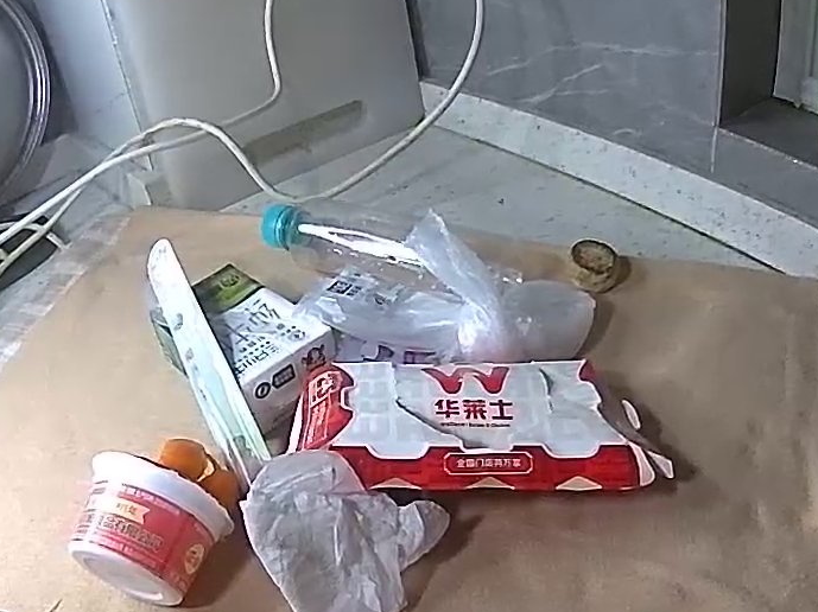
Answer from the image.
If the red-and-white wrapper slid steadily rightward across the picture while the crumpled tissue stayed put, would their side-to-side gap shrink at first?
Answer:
No
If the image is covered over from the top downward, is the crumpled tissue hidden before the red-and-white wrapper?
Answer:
No
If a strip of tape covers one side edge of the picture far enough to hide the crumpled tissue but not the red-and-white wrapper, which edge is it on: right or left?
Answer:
Left
